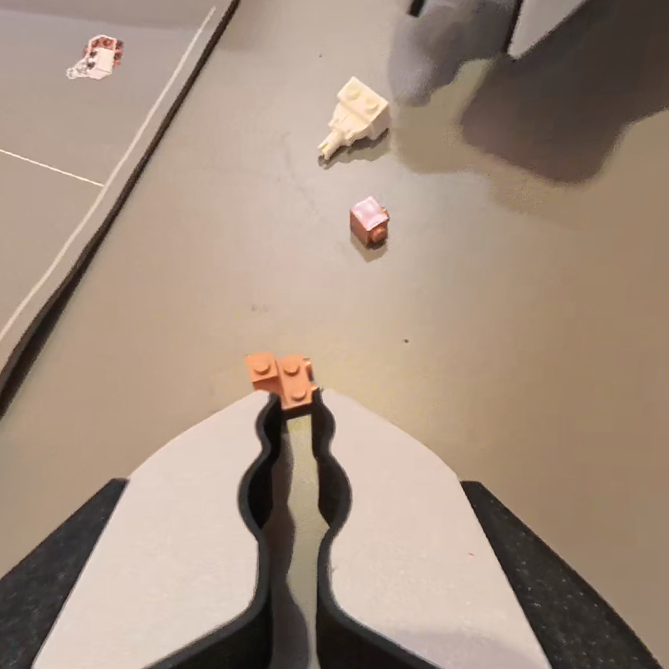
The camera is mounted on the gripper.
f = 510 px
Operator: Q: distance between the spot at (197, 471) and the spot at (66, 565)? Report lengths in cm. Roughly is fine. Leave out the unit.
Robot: 3
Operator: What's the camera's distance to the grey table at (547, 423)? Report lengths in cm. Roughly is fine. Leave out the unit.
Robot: 15
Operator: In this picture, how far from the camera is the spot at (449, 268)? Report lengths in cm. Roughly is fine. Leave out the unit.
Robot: 17
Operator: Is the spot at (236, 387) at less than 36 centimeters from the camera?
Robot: yep
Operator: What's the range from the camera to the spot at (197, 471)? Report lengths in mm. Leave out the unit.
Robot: 91
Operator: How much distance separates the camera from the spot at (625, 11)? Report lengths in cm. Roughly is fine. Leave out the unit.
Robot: 21
